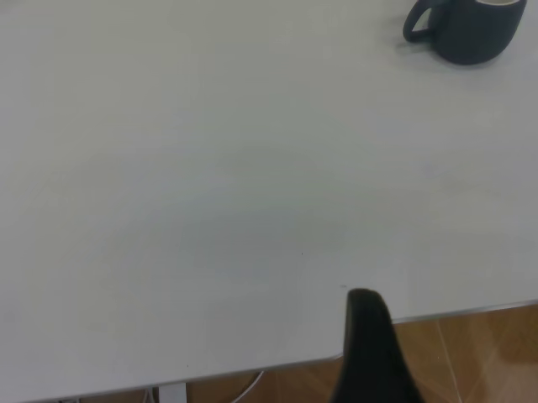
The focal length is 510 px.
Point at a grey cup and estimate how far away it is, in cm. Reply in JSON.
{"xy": [472, 29], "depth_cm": 52.2}
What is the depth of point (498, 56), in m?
0.578
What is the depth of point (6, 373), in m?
0.440
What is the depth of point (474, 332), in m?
1.229
